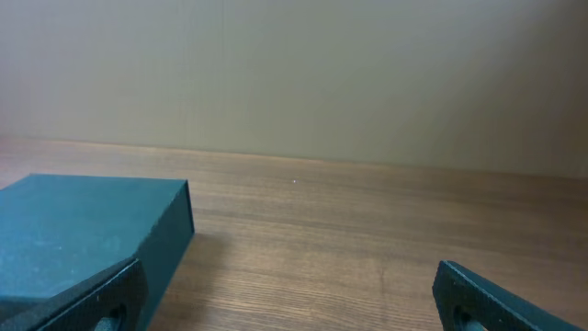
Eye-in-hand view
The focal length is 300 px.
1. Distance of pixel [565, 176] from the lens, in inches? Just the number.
22.6
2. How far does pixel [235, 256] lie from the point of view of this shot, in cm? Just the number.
36.6
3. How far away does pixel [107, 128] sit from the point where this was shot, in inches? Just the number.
26.5
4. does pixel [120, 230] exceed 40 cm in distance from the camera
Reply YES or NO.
NO
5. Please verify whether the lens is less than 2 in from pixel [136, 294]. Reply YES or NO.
NO
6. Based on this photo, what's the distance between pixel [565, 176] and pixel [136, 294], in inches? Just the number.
29.8
